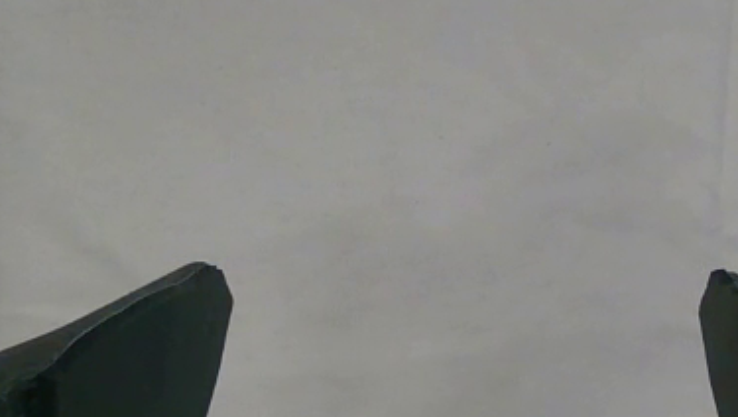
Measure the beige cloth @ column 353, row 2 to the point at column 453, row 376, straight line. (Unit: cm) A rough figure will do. 15 cm
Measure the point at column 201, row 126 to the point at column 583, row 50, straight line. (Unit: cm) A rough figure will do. 14 cm
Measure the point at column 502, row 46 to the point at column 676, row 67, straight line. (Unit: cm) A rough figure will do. 8 cm
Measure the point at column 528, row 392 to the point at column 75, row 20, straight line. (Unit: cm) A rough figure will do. 22 cm
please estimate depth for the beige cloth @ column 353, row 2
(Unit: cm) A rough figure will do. 29 cm
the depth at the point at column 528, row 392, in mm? 351 mm
